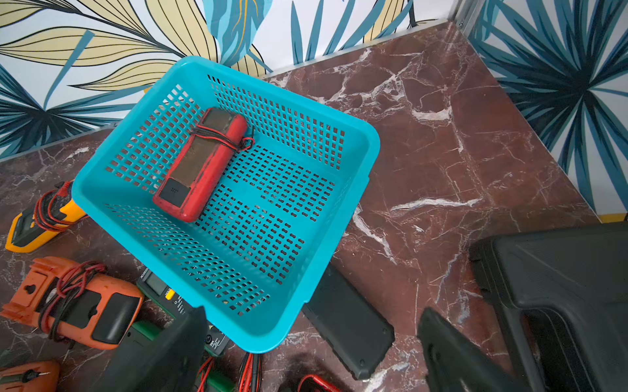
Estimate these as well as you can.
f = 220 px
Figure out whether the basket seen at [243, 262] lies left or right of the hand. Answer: left
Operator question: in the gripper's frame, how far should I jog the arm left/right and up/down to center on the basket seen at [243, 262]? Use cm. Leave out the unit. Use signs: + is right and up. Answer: (-10, -15)
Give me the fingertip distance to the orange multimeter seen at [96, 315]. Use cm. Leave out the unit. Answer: 37
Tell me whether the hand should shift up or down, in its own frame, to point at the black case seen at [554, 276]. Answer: down
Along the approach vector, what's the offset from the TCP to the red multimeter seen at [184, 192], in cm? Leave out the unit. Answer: 25
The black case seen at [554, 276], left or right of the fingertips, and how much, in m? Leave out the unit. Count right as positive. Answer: 0.25
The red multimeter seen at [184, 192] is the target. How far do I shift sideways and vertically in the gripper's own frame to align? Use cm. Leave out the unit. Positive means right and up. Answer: (-20, -7)
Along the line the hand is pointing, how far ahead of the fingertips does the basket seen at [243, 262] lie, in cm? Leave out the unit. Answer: 19
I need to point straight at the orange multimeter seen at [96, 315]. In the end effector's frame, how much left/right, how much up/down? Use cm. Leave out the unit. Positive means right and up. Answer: (-29, -19)
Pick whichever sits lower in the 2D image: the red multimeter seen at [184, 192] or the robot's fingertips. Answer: the robot's fingertips
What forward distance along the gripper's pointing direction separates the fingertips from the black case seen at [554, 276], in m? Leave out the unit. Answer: 0.11
